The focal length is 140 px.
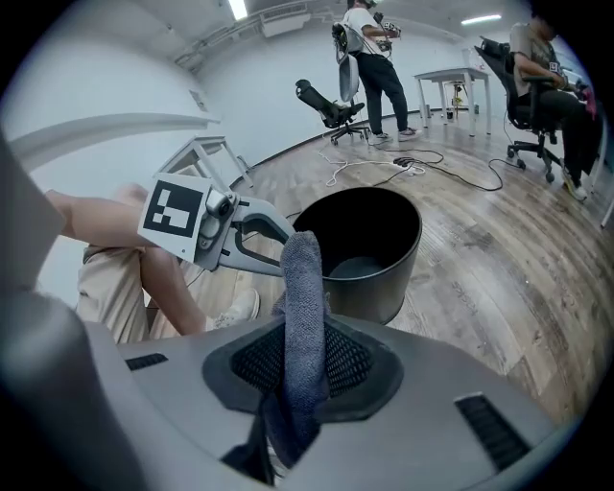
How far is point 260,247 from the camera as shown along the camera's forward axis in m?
0.749

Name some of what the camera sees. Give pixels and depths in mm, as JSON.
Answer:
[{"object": "blue-grey cloth", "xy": [305, 316], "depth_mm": 85}]

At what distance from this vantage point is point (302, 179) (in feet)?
4.134

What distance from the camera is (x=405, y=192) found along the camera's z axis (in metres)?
0.609

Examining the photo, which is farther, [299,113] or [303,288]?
[299,113]

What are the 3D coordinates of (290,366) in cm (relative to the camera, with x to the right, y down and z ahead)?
(-1.0, 8.3, 8.0)

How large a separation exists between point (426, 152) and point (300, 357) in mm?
1414

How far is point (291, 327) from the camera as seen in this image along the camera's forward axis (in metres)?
0.083

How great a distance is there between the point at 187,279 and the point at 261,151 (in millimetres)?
3217

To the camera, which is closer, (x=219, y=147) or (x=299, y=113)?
(x=219, y=147)

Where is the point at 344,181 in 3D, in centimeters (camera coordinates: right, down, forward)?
(27.3, -41.7, 92.2)

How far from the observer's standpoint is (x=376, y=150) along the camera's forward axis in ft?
3.823

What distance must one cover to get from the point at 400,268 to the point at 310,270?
5.36 inches

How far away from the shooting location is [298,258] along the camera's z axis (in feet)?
0.332

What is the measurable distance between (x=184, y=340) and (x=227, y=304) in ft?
1.986

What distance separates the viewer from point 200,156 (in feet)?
3.155

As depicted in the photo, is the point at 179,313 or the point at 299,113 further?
the point at 299,113

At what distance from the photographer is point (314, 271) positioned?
9.8 centimetres
